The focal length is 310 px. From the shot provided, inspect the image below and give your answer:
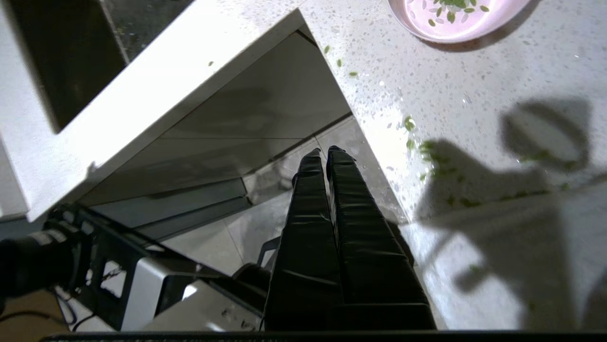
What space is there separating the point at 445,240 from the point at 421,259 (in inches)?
1.22

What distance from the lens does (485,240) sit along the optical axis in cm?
28.4

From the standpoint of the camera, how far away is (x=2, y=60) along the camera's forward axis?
23.66 inches

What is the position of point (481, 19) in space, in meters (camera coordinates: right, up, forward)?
(0.159, 0.139, 0.273)

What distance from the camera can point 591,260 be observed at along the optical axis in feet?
0.824

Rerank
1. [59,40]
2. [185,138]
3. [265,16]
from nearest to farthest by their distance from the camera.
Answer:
[265,16], [185,138], [59,40]

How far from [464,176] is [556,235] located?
0.287ft

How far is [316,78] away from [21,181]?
2.058 ft

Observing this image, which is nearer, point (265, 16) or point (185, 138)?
point (265, 16)

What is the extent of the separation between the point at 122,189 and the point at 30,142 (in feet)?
0.609

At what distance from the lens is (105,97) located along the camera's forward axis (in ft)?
1.597

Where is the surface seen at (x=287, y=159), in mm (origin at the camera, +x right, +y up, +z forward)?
(-78, 55, 1276)

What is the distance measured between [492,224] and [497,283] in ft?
0.181

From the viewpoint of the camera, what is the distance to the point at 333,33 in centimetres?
33.0

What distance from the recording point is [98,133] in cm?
50.0

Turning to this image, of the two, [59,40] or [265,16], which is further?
[59,40]

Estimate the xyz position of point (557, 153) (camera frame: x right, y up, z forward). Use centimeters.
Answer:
(21.6, 1.7, 25.8)

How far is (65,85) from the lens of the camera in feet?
2.105

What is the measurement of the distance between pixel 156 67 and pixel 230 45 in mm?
132

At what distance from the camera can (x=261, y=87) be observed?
506 mm

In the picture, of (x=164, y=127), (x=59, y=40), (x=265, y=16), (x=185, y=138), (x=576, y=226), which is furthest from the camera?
(x=59, y=40)

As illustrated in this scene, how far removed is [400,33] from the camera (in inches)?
11.89

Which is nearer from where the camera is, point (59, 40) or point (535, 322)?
point (535, 322)
